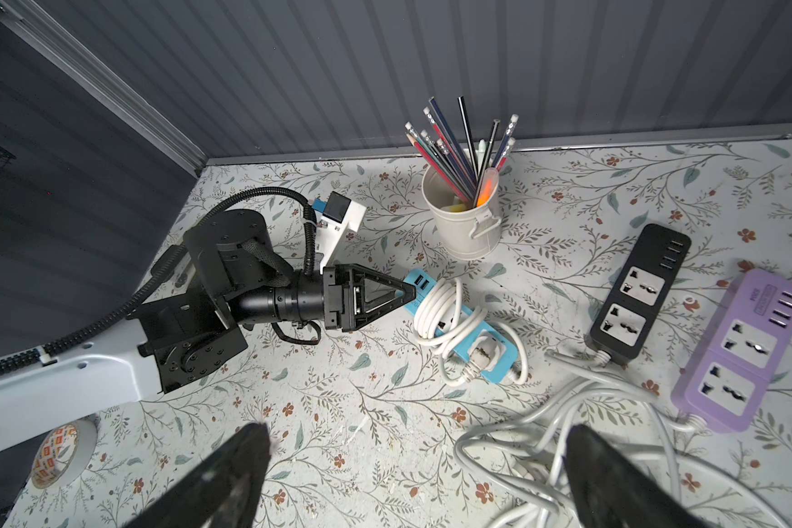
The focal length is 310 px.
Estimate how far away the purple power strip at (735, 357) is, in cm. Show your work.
Actual span: about 15.8 cm
Edges: (705, 419), (776, 276)
Apparent span = sqrt((776 - 705)^2 + (419 - 276)^2) = 160 px
Distance = focal length * actual span / apparent span = 310 * 15.8 / 160 = 30.6 cm
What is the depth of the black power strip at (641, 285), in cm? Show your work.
Actual span: about 15.9 cm
Edges: (608, 353), (670, 229)
Apparent span = sqrt((670 - 608)^2 + (353 - 229)^2) = 139 px
Distance = focal length * actual span / apparent span = 310 * 15.9 / 139 = 35.5 cm
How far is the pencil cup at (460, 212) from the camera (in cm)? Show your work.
Actual span: about 7.9 cm
Edges: (433, 216), (499, 207)
Apparent span = sqrt((499 - 433)^2 + (216 - 207)^2) = 67 px
Distance = focal length * actual span / apparent span = 310 * 7.9 / 67 = 36.6 cm
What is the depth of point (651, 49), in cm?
37.5
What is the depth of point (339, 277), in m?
0.342
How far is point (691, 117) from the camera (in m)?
0.436
